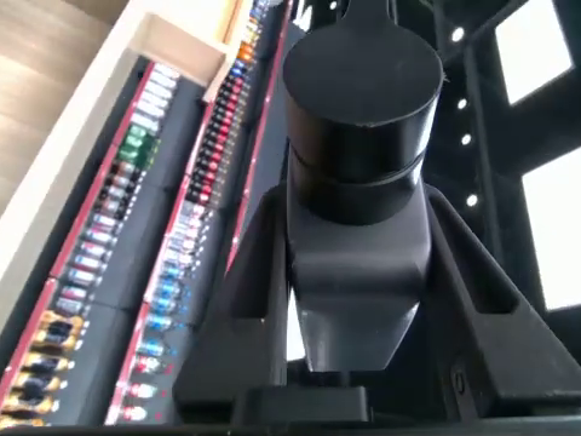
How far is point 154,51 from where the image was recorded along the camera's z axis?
2.757 feet

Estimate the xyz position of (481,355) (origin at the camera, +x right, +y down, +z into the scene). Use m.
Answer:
(0.035, 0.025, 0.070)

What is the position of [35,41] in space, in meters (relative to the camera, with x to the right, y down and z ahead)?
(-0.420, -0.292, 0.674)

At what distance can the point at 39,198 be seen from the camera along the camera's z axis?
440 mm

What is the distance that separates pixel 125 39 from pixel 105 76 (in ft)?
0.286

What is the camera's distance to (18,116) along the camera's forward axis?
0.608m

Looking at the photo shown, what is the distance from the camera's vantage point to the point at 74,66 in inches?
27.62

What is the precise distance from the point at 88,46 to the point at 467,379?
2.771 ft

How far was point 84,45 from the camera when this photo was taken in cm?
73.0

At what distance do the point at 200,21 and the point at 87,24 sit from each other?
261 millimetres

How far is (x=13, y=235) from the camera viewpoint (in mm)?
412

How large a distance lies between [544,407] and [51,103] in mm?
754

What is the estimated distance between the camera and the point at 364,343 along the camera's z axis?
4.99 inches

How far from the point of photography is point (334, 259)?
0.310 feet

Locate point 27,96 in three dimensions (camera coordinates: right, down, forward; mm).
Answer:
(-404, -188, 628)

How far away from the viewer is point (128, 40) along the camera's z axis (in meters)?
0.610
